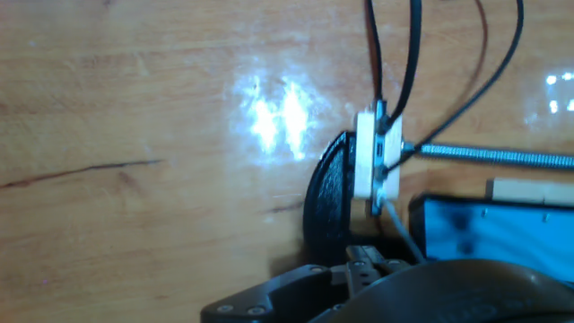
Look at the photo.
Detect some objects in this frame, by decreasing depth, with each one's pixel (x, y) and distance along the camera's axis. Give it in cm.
1. white plastic block: [510, 189]; 36.3 cm
2. threaded metal rod: [437, 151]; 35.9 cm
3. white plastic block: [363, 170]; 35.1 cm
4. white plastic block: [393, 138]; 34.8 cm

